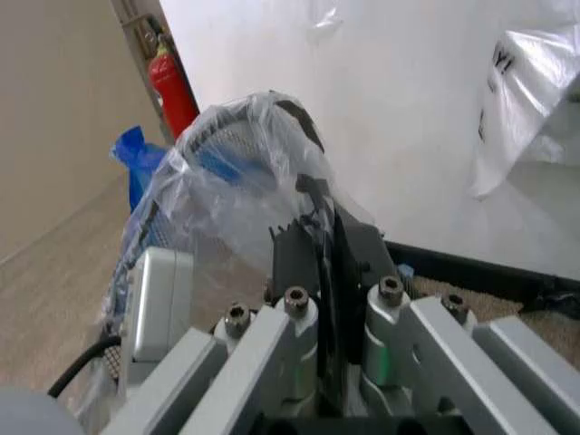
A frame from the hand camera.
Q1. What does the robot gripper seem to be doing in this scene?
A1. It seems to be handling a black item near a chair covered in clear plastic.

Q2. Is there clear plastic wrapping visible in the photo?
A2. Yes, there is.

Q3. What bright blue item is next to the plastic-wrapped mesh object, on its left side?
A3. A crumpled blue plastic bag

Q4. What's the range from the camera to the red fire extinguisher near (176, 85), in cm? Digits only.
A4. 86.5

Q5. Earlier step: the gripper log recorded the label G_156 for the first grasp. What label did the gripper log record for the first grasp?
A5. G_156

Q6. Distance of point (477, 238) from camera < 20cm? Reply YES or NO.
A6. NO

